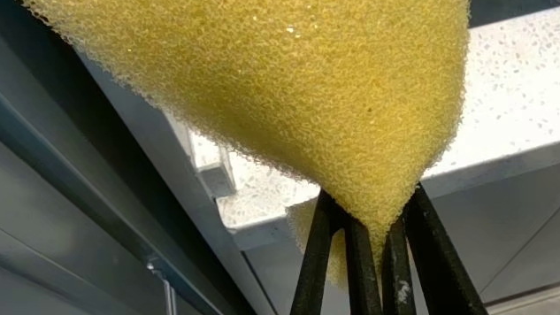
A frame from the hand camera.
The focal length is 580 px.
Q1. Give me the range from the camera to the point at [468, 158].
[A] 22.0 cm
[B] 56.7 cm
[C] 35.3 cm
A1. C

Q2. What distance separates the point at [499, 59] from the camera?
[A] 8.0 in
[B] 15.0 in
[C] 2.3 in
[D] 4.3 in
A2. B

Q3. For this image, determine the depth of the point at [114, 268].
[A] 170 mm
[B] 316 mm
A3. B

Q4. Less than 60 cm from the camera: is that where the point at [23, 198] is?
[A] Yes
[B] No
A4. A

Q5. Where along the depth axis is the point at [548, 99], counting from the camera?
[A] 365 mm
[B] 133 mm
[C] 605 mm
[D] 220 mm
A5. A

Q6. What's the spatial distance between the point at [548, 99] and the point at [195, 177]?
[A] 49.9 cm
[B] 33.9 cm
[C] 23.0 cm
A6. C

